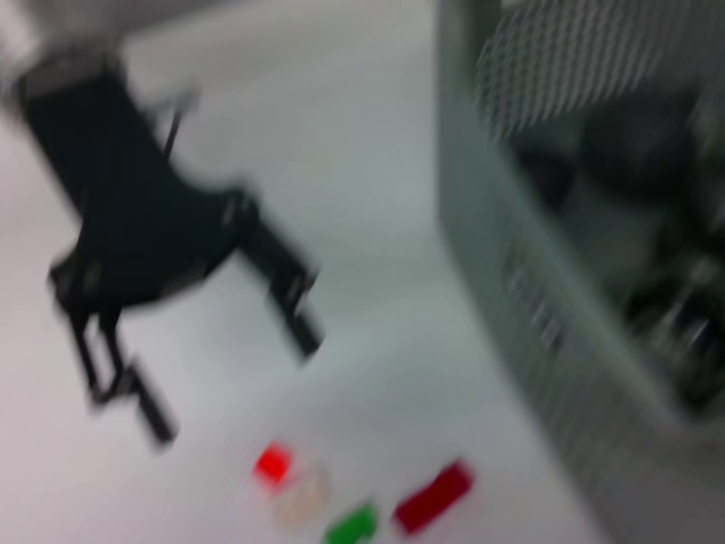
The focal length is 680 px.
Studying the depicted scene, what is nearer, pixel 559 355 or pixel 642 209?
pixel 559 355

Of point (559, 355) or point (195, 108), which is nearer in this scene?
point (559, 355)

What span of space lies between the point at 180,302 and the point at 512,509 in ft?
0.874

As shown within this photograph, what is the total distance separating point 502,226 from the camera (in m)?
0.339

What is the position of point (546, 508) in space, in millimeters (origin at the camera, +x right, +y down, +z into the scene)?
(103, 135, 403)

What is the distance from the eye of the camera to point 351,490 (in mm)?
416

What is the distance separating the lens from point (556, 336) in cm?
31.4

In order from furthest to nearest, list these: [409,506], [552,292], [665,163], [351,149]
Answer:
1. [351,149]
2. [665,163]
3. [409,506]
4. [552,292]

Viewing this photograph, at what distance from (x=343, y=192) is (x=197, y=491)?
24.7cm

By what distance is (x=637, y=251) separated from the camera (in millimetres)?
486

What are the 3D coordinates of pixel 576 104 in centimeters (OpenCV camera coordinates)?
(15.1, -12.5, 50.4)

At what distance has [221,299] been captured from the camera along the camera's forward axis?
1.627 ft

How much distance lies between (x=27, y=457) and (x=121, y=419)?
6.1 centimetres

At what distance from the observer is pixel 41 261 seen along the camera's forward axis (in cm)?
52.5

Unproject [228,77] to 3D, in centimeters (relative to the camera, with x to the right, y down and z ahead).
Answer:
(-12.7, -17.9, 62.4)

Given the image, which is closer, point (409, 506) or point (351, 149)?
point (409, 506)

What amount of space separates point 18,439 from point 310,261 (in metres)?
0.225

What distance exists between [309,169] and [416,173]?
87mm

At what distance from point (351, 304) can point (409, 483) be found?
13.2cm

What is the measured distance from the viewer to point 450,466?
1.367 feet

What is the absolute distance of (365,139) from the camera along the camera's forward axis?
0.571 meters

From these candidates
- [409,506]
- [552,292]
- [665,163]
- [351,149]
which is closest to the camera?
[552,292]

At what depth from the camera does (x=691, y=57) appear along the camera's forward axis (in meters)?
0.492
